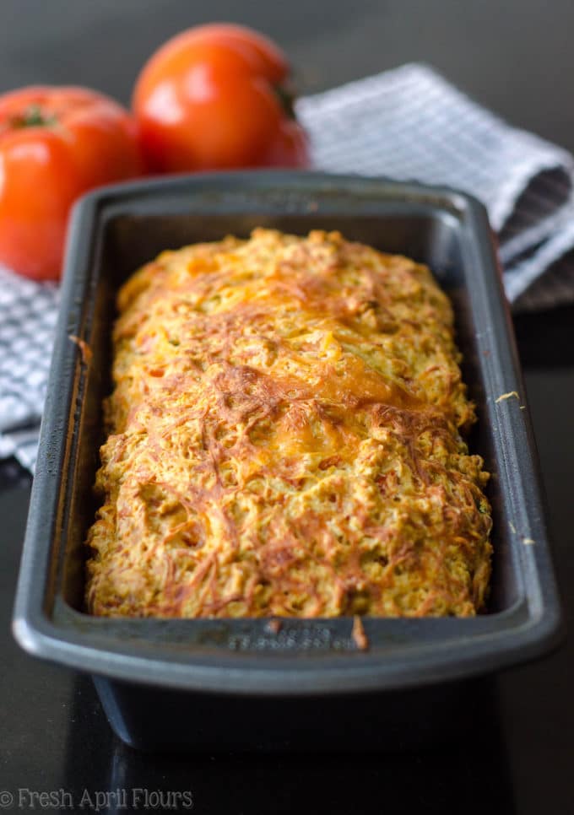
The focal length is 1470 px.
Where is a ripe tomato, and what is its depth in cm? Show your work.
Location: (218, 103)
Edges: (135, 89), (299, 125)
Apparent size = sqrt((299 - 135)^2 + (125 - 89)^2) = 168 px
True size: about 7.1 cm
Distance from the camera = focal length * true size / apparent size = 1470 * 7.1 / 168 = 62.1 cm
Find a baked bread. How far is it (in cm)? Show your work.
Location: (289, 438)
Edges: (160, 256), (407, 613)
Apparent size = sqrt((407 - 160)^2 + (613 - 256)^2) = 434 px
True size: about 13.3 cm
Distance from the camera = focal length * true size / apparent size = 1470 * 13.3 / 434 = 45.0 cm
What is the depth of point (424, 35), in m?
0.811
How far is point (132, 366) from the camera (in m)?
0.494
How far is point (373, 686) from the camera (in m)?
0.379
